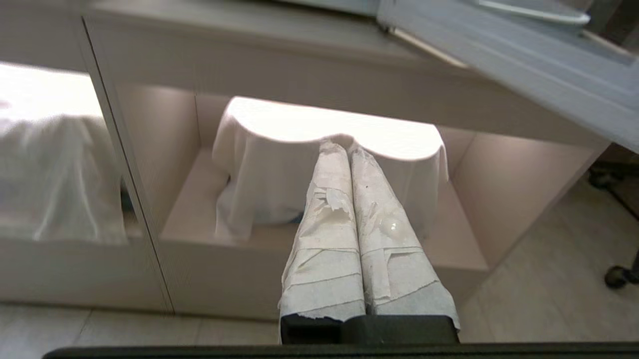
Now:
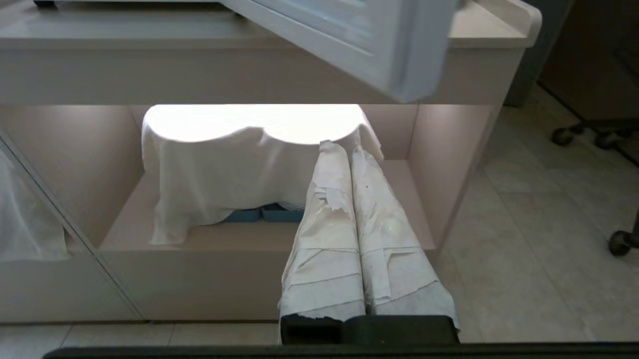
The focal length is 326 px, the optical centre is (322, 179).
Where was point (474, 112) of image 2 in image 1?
[566, 153]
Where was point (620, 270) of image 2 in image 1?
[614, 302]
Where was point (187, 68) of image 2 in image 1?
[342, 76]
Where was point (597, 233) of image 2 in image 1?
[594, 265]
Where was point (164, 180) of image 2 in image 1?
[242, 175]
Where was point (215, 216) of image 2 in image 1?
[282, 216]
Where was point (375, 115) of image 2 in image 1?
hidden
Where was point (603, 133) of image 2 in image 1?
[597, 173]
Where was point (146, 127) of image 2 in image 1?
[228, 120]
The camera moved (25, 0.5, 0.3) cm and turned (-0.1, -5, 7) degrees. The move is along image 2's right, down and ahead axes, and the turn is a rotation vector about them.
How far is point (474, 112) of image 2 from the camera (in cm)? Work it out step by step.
In image 1: (566, 153)
Lens distortion: small
Corrected for the turn = (566, 153) rotated by (0.1, 5, -7) degrees = (608, 117)
Shift in x = 608 − 474 = 134 px
Pixels from centre = 608 − 322 = 286 px
Depth = (focal length × move right − pixels from centre × move ahead) / shift = (326 × 25 − 286 × 0.3) / 134 = (8150 − 85.8) / 134 = 8064.2 / 134 = 60.2 cm
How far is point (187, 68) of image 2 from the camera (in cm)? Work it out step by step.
In image 1: (342, 76)
Lens distortion: small
Corrected for the turn = (342, 76) rotated by (0.1, 5, -7) degrees = (358, 71)
Shift in x = 358 − 187 = 171 px
Pixels from centre = 358 − 322 = 36 px
Depth = (focal length × move right − pixels from centre × move ahead) / shift = (326 × 25 − 36 × 0.3) / 171 = (8150 − 10.8) / 171 = 8139.2 / 171 = 47.6 cm
